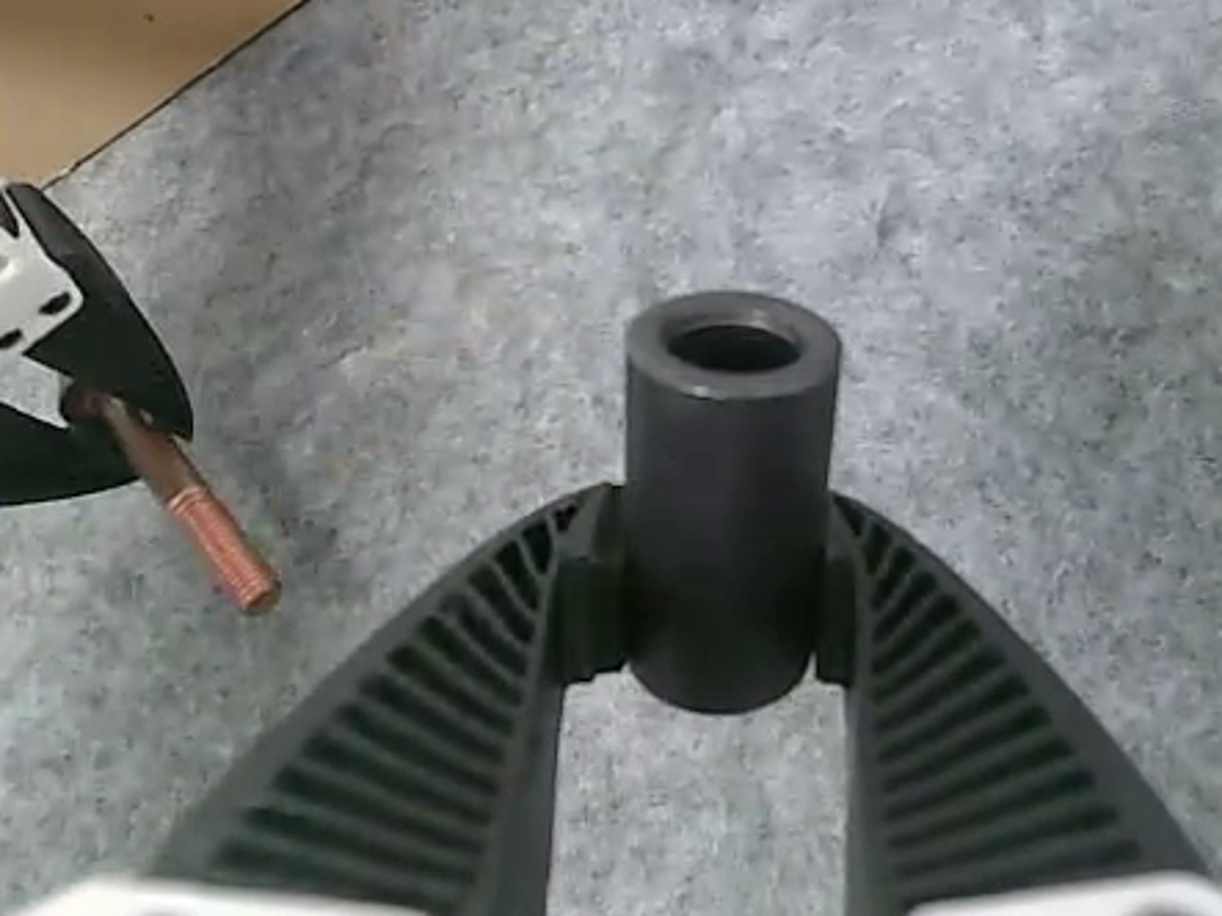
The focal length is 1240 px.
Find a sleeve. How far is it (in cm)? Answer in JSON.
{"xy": [732, 445], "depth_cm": 11.1}
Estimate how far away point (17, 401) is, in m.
0.315
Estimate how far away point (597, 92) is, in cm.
29.4
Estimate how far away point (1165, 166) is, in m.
0.243
